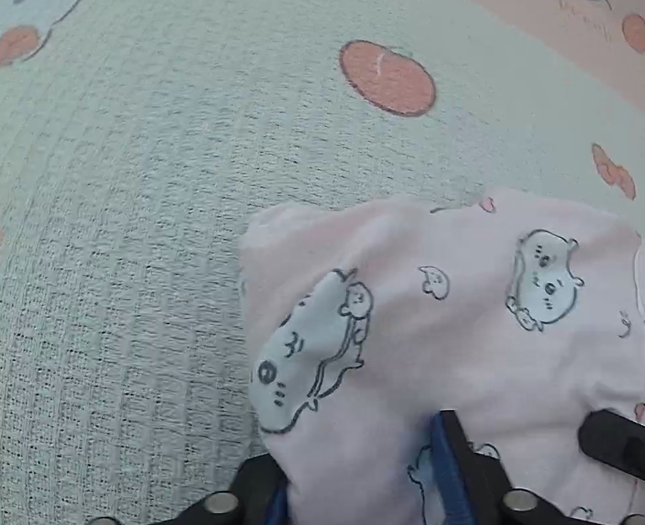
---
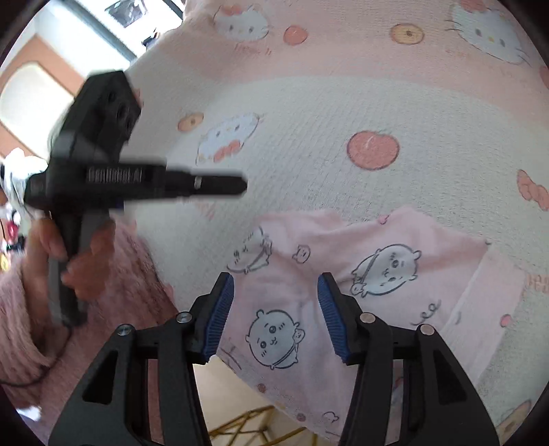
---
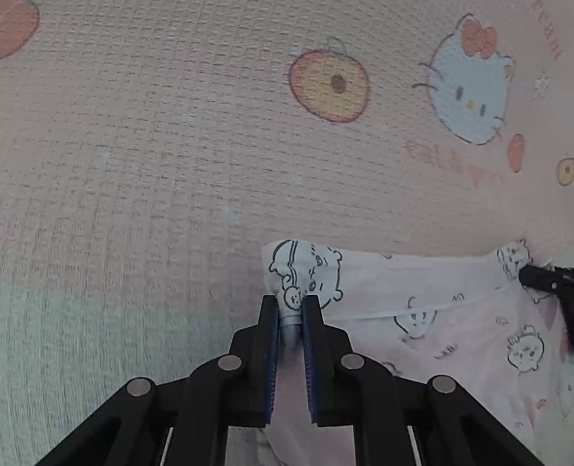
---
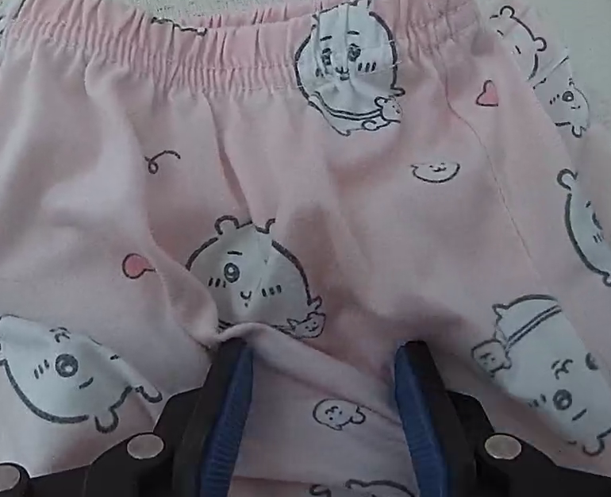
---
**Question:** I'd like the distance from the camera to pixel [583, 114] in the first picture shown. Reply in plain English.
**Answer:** Around 24.0 cm.

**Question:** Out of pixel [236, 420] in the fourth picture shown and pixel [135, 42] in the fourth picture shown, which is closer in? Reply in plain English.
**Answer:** Looks like pixel [236, 420] in the fourth picture shown.

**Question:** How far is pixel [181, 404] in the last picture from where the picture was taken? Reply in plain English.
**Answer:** Close to 9.3 cm.

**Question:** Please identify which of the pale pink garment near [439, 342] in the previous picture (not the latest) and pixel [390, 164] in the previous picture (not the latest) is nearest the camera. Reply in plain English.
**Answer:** The pale pink garment near [439, 342] in the previous picture (not the latest) is the nearer one.

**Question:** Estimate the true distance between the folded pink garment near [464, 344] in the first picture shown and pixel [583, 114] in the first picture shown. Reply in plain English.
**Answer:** About 23.3 cm, straight-line.

